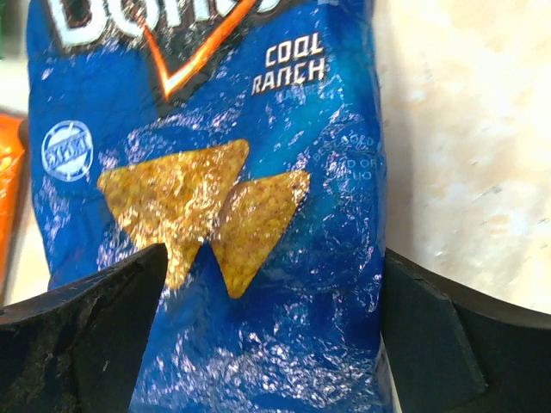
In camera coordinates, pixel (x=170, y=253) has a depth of fifteen centimetres.
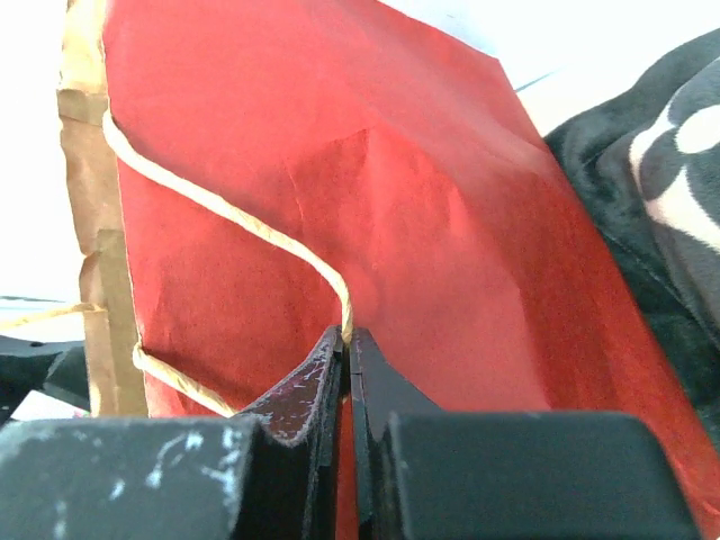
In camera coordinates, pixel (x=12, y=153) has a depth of thirty-nine centimetres.
